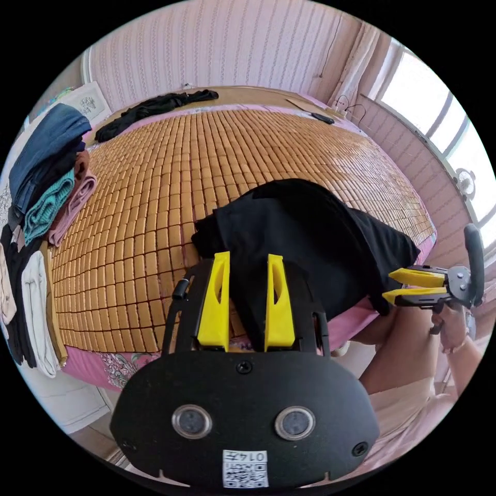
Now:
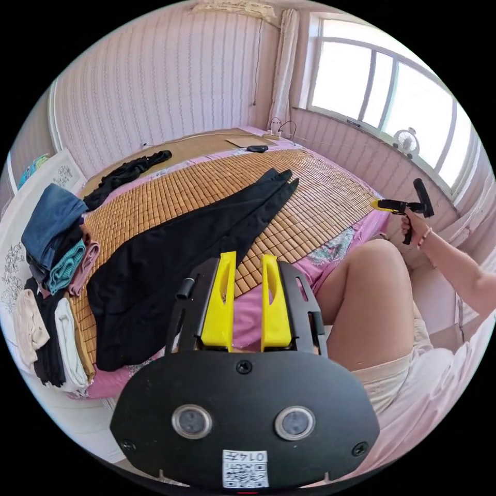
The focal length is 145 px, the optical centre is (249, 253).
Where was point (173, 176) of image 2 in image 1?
[218, 114]
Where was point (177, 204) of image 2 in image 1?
[220, 144]
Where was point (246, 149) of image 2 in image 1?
[310, 114]
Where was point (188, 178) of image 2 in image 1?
[239, 120]
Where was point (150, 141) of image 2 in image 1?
[194, 82]
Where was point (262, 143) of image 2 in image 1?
[327, 115]
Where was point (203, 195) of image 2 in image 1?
[259, 143]
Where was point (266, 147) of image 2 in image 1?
[332, 120]
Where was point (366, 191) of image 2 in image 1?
[423, 212]
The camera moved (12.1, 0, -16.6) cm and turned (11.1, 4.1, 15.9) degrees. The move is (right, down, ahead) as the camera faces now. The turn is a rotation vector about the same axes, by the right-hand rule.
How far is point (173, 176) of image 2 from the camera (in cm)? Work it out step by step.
Same point in image 1: (218, 114)
Lens distortion: too large to triangulate
Depth ≈ 69.6 cm
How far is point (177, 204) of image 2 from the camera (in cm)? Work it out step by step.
Same point in image 1: (220, 144)
Lens distortion: too large to triangulate
Depth ≈ 55.3 cm
